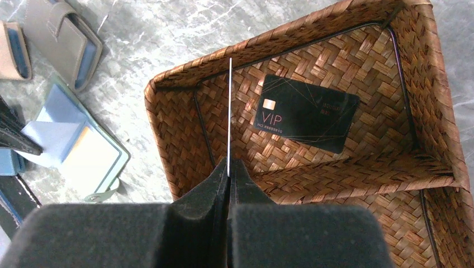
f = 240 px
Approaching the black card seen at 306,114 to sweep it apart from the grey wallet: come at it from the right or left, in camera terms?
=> Left.
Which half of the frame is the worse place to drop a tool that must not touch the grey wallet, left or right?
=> Left.
